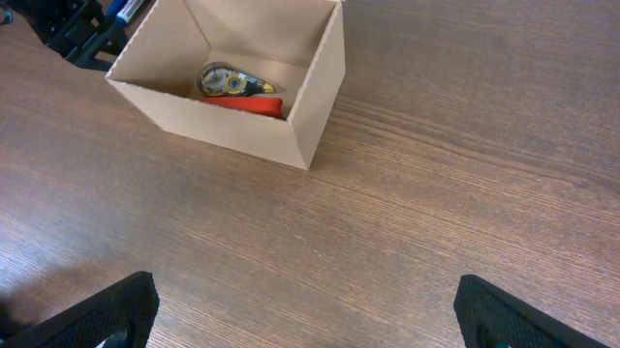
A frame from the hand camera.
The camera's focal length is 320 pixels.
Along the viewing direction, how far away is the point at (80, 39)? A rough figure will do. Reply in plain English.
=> The point at (80, 39) sits about 326 mm away.
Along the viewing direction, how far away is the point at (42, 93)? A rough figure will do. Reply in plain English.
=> The point at (42, 93) sits about 441 mm away.
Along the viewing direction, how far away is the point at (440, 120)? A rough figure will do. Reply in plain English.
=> The point at (440, 120) sits about 339 mm away.
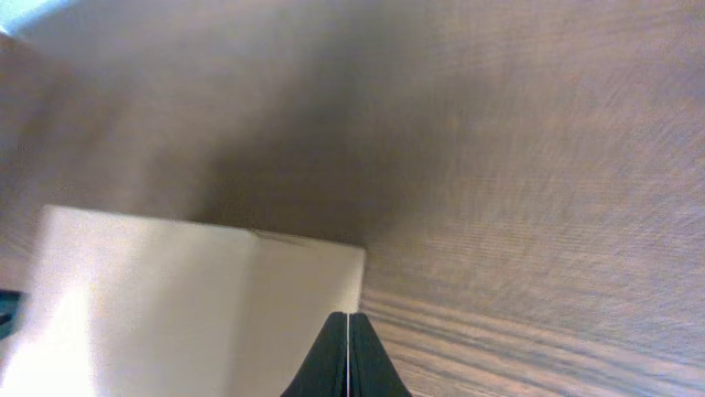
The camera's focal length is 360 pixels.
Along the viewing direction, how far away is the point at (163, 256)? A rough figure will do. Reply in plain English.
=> The point at (163, 256) sits about 171 mm away.
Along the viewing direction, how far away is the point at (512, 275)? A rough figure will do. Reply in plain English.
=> The point at (512, 275) sits about 189 mm away.
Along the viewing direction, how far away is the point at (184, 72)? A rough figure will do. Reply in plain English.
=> The point at (184, 72) sits about 382 mm away.
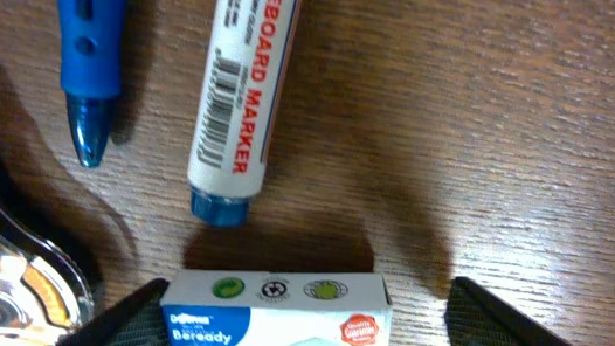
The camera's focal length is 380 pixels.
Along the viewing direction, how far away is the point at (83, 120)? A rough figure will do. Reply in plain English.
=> The point at (83, 120) sits about 80 mm away.
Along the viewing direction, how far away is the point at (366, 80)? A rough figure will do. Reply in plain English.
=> The point at (366, 80) sits about 84 mm away.
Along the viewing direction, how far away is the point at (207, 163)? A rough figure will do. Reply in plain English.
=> The point at (207, 163) sits about 76 mm away.
